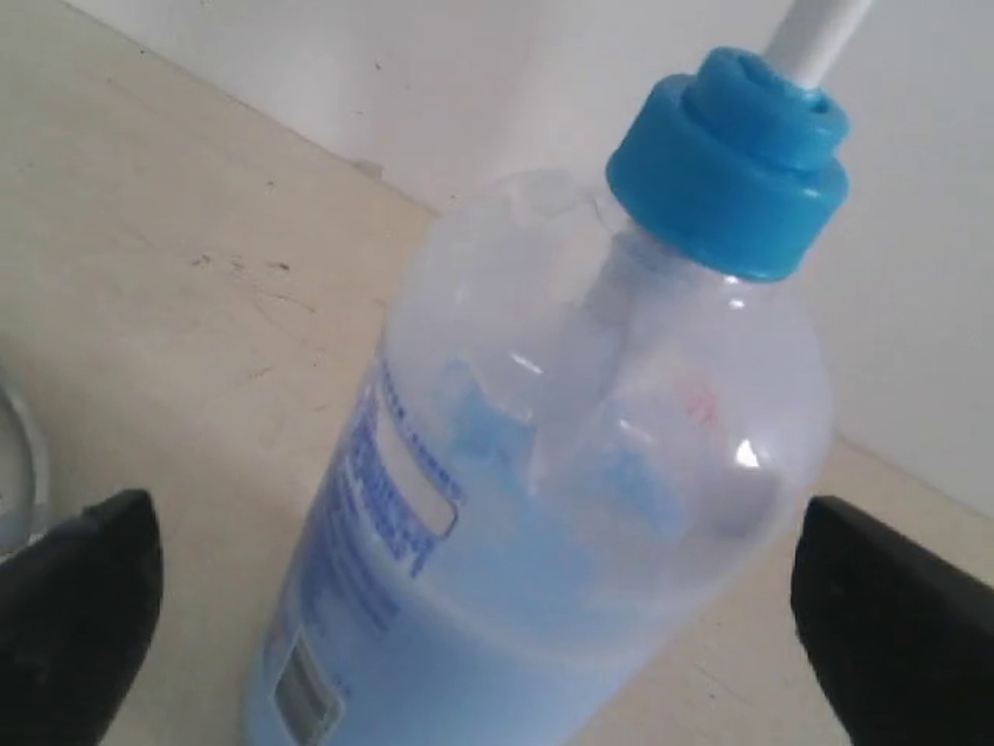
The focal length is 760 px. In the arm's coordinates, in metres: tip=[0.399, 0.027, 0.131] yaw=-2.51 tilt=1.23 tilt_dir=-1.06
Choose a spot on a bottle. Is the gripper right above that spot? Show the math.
Bottle: pixel (575, 468)
Where the gripper would land: (490, 545)
Offset right in the image: about 0.008 m
Offset up in the image: about 0.005 m
Image right, in the arm's axes = (cos(yaw), sin(yaw)) = (cos(-2.51), sin(-2.51)) = (-0.807, -0.590)
Image up, in the arm's axes = (-sin(yaw), cos(yaw)) = (0.590, -0.807)
Move = offset right * image right + offset up * image up = 0.008 * (-0.807, -0.590) + 0.005 * (0.590, -0.807) = (-0.004, -0.009) m
New position = tip + move = (0.399, 0.027) + (-0.004, -0.009) = (0.395, 0.018) m
Length of the move = sqrt((-0.004)^2 + (-0.009)^2) = 0.010 m
Lined up (within 0.02 m)? 0.010 < 0.02, so yes
